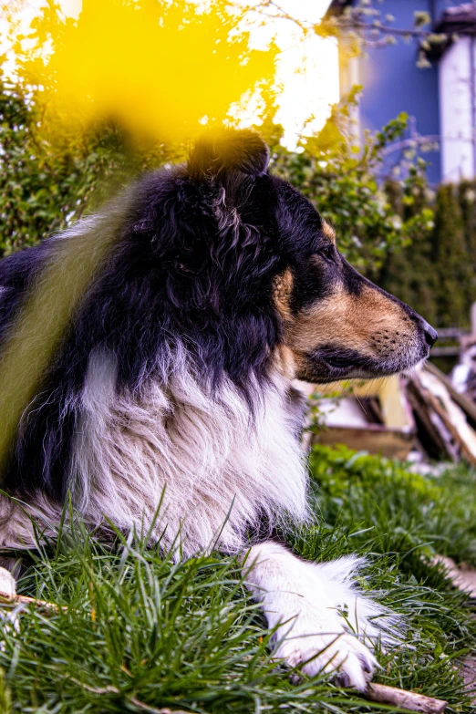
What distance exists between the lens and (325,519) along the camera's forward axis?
10.5 ft

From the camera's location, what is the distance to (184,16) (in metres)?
2.71

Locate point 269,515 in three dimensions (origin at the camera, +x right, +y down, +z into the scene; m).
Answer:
(0.11, 0.54, 2.23)

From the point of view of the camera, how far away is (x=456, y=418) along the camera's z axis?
6.70 m

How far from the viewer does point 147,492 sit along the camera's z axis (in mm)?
2074

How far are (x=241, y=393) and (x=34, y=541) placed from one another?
791mm

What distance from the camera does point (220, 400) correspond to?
2.17m

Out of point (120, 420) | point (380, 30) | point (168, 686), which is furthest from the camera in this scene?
point (380, 30)

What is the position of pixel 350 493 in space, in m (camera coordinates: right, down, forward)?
(0.62, 0.76, 3.66)

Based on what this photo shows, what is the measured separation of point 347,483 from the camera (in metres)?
3.94

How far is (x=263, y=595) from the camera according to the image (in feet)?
5.77

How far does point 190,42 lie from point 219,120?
0.34 m

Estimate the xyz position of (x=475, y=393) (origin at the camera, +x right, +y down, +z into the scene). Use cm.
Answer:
(293, 45, 816)

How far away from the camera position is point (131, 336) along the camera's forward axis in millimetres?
2080

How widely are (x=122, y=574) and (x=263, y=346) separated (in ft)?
3.01

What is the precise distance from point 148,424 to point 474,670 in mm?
1267

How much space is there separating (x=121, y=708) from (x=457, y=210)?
10.5 meters

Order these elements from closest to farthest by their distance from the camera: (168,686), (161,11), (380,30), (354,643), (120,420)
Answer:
1. (168,686)
2. (354,643)
3. (120,420)
4. (161,11)
5. (380,30)

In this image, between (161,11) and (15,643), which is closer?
(15,643)

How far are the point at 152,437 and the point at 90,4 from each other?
179 cm

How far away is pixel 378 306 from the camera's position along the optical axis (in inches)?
101

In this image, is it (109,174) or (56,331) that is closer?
(56,331)

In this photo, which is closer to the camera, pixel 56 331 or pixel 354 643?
pixel 354 643
